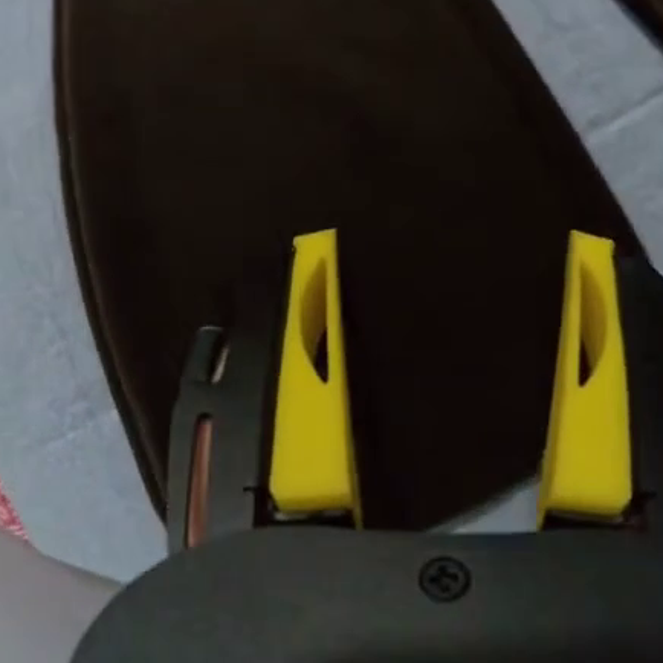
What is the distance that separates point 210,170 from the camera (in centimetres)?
21.0

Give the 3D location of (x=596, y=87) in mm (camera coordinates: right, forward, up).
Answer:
(143, 180, 133)

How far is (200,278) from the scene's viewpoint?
212mm

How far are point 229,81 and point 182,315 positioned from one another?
124 millimetres

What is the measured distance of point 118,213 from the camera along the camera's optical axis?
218 mm

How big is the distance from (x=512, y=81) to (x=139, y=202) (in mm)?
208

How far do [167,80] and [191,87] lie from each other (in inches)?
0.73

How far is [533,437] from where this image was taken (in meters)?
0.189

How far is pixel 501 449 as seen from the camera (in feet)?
0.629

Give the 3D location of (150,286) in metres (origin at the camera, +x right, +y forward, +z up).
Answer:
(-0.093, 0.215, 0.019)

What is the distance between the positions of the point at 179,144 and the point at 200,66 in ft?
0.156

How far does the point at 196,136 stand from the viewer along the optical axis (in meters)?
0.211

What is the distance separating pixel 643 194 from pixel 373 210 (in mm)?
146

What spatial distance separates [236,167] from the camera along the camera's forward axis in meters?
0.208

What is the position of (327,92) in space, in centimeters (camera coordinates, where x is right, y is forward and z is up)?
(-0.7, 20.0, 12.0)

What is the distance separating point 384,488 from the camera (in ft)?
0.655

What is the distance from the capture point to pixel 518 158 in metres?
0.185

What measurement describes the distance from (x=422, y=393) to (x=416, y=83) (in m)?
0.155
